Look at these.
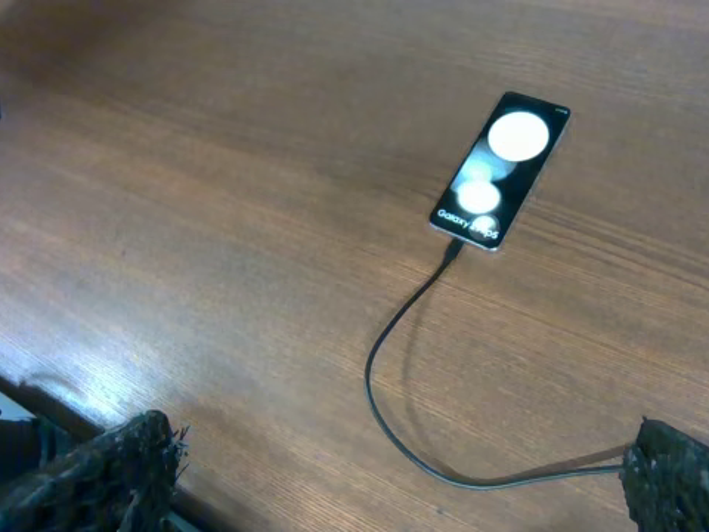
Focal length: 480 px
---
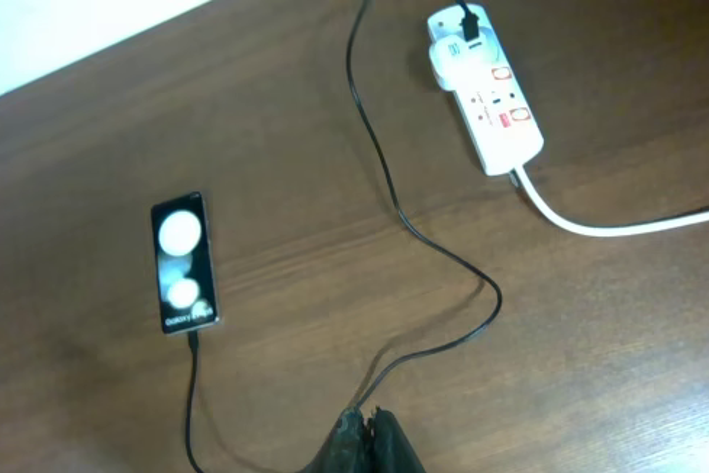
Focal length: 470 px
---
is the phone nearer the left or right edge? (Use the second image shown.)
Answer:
left
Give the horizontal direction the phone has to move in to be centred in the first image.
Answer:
left
